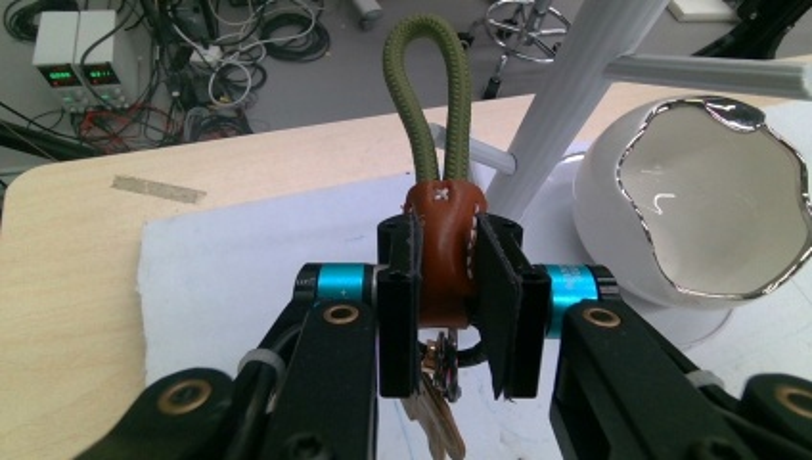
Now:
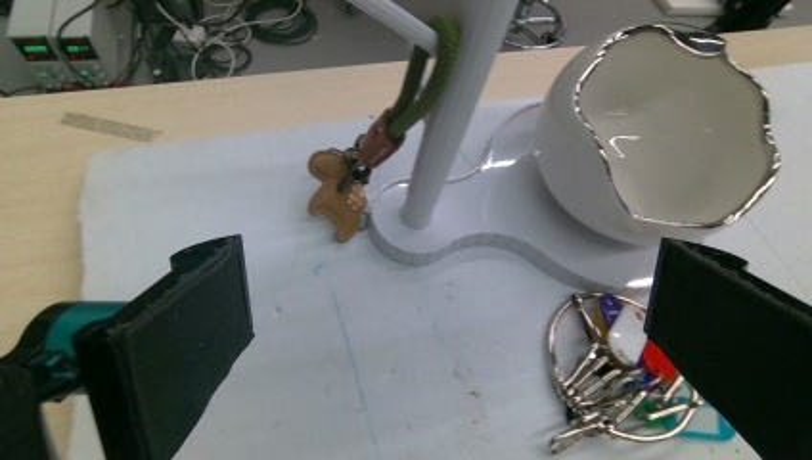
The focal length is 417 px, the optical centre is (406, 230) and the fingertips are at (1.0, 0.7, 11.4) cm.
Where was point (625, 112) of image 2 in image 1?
[661, 171]
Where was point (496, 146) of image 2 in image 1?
[533, 200]
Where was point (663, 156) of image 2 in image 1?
[699, 213]
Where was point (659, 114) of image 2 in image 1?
[695, 172]
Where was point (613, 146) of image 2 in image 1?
[651, 203]
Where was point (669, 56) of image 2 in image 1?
[708, 127]
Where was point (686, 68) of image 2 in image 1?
[724, 137]
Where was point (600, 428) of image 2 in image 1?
out of view
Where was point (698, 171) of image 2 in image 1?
[734, 231]
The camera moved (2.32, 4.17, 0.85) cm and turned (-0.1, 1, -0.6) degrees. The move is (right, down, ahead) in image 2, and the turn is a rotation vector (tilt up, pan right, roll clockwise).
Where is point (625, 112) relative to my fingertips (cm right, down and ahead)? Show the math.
Match in image 1: (661, 171)
Lens distortion: small
With the camera's turn undone = (661, 171) rotated by (0.1, -1, 0.6) degrees = (652, 173)
Shift in y = 173 − 112 = 61 px
Pixels from centre = 173 − 230 = -57 px
Depth = (focal length × move down − pixels from centre × move ahead) / shift = (417 × 4.17 − (-57) × 0.85) / 61 = (1738.89 − (-48.45)) / 61 = 1787.34 / 61 = 29.3 cm
Right of the camera ≈ 15.5 cm
Down from the camera ≈ -8.4 cm
From the fingertips = (right, down, depth) − fingertips = (15.5, -8.4, 29.3) − (1.0, 0.7, 11.4) = (14.5, -9.1, 17.9) cm
Between the fingers? no
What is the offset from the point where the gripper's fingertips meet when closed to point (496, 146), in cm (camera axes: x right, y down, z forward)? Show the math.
Match in image 1: (533, 200)
Lens distortion: small
With the camera's turn undone = (533, 200) rotated by (0.1, -1, 0.6) degrees = (525, 201)
Shift in y = 201 − 146 = 55 px
Pixels from centre = 201 − 230 = -29 px
Depth = (focal length × move down − pixels from centre × move ahead) / shift = (417 × 4.17 − (-29) × 0.85) / 55 = (1738.89 − (-24.65)) / 55 = 1763.54 / 55 = 32.1 cm
Right of the camera = (x − centre x) × depth / focal length = (496 − 406) × 32.1 / 417 = 6.9 cm
Down from the camera = (y − centre y) × depth / focal length = (146 − 230) × 32.1 / 417 = -6.5 cm
From the fingertips = (right, down, depth) − fingertips = (6.9, -6.5, 32.1) − (1.0, 0.7, 11.4) = (5.9, -7.2, 20.7) cm
Between the fingers? no
